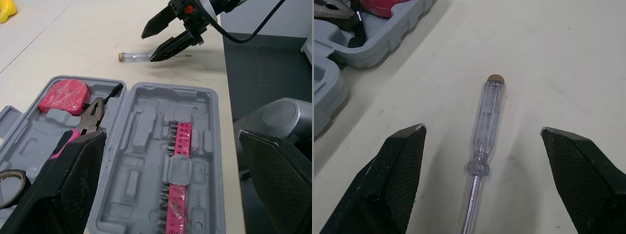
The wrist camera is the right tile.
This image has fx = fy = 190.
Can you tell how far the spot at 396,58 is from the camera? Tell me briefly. The camera is separated from the spot at 396,58 by 14.3cm.
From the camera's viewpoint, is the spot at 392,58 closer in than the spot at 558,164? No.
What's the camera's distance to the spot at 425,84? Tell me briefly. Along the camera's viewing axis, the spot at 425,84 is 13.7cm out.
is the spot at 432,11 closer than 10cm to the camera No.
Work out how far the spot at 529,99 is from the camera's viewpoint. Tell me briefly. The spot at 529,99 appears at a camera distance of 14.0cm.
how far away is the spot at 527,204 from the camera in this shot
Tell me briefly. In camera coordinates, the spot at 527,204 has a depth of 10.9cm.
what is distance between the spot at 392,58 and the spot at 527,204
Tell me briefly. The straight-line distance between the spot at 392,58 and the spot at 527,204 is 13.7cm.
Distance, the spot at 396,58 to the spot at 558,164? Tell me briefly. The vector from the spot at 396,58 to the spot at 558,164 has a length of 13.0cm.
